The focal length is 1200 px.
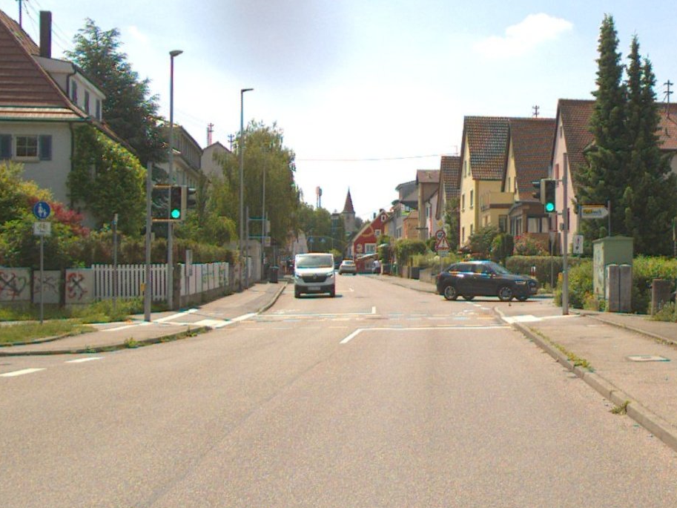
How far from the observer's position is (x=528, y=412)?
1174 centimetres

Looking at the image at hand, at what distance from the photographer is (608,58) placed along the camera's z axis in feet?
191

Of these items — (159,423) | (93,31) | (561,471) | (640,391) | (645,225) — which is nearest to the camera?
(561,471)

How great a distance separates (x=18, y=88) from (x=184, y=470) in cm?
4663

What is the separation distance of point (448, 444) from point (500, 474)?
1422 millimetres

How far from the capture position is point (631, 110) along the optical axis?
2256 inches

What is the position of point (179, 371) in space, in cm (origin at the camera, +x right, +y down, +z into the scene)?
(-225, 159, 1755)

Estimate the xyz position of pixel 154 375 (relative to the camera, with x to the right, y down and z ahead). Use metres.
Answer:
(-2.46, 1.57, 16.63)

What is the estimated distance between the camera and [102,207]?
5168cm

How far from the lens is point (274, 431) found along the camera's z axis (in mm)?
10678

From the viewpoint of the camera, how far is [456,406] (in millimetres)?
12364

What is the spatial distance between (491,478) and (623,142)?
168 feet

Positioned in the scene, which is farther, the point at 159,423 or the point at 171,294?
the point at 171,294

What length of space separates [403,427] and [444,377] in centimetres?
485

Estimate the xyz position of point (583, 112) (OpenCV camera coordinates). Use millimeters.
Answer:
(14958, -8307, 72302)

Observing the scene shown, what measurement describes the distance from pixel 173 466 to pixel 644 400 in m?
5.08

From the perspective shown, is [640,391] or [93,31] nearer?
[640,391]

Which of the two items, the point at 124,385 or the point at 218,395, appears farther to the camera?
the point at 124,385

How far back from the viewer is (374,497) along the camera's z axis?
303 inches

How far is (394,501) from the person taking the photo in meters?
7.52

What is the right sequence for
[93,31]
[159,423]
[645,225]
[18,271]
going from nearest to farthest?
1. [159,423]
2. [18,271]
3. [645,225]
4. [93,31]

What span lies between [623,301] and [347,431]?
25.4m

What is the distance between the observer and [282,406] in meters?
12.5
